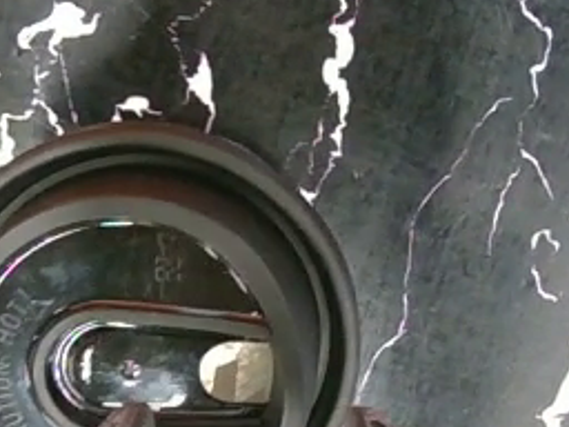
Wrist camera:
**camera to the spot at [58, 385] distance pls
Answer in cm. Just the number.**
16.2

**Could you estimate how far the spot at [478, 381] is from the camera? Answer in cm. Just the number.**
27.6

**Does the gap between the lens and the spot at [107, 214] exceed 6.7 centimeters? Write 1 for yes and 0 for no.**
1

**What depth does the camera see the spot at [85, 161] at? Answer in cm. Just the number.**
16.2

